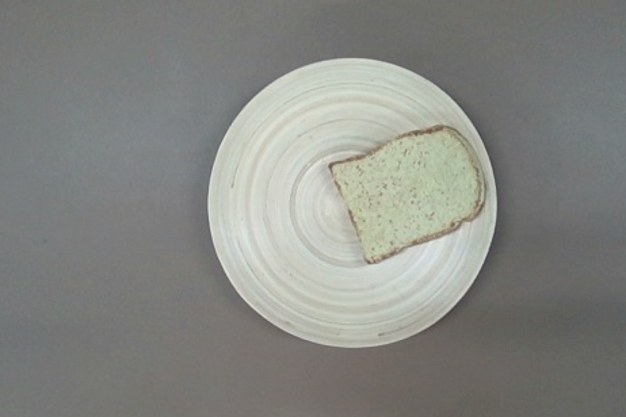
The toast at [412, 191] measures 6 inches across.
The vector from the toast at [412, 191] to the plate at [279, 215] has a length of 6 inches.
